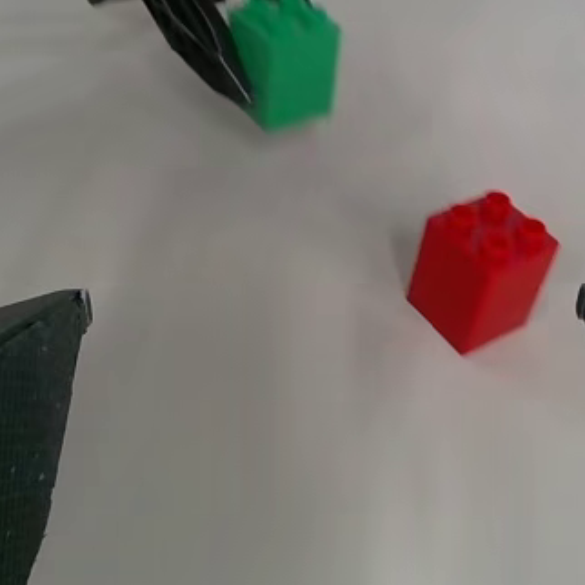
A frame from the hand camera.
**When the wrist drifts left in the image from above the red cube @ [487, 255], is it going away from or toward the green cube @ [286, 37]?**
toward

**Poking the red cube @ [487, 255] so it drifts away from the green cube @ [286, 37]: left or right side, as the camera sees it?**
left

